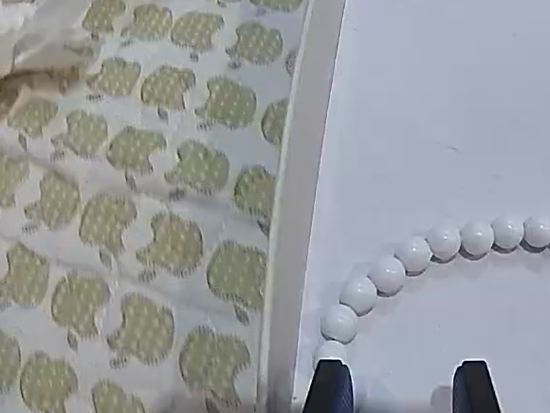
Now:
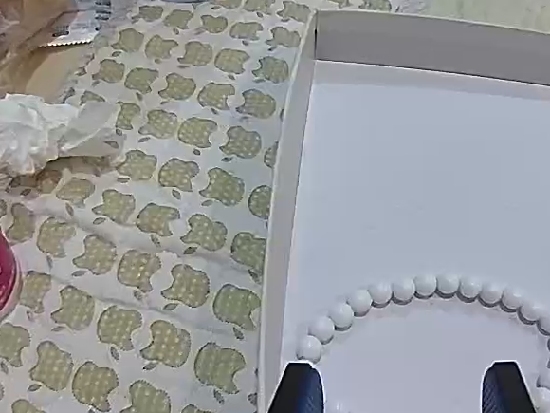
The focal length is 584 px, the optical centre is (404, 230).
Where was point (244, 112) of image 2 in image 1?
[261, 4]
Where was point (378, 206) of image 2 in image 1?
[444, 131]
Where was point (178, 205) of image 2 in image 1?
[165, 129]
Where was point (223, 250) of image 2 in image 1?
[223, 192]
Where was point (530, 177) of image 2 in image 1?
out of view
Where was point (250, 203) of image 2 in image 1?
[264, 125]
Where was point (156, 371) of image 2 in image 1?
[127, 368]
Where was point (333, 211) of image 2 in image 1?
[380, 136]
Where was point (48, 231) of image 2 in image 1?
out of view
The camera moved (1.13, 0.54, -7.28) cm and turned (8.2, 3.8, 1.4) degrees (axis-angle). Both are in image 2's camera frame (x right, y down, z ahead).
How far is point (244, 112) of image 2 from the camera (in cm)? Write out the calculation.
Match in image 1: (261, 4)
Lens distortion: too large to triangulate
Estimated depth ≈ 27.8 cm
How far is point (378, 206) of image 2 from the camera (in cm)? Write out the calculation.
Match in image 1: (444, 131)
Lens distortion: small
With the camera's turn undone = (444, 131) rotated by (-8.2, -3.8, -1.4) degrees = (403, 215)
Shift in x = 403 - 378 = 25 px
Pixels from centre = 403 - 404 = -1 px
Depth = (focal length × move right - pixels from centre × move ahead) / shift = (584 × 1.13 - (-1) × (-7.28)) / 25 = (659.92 - 7.28) / 25 = 652.64 / 25 = 26.1 cm
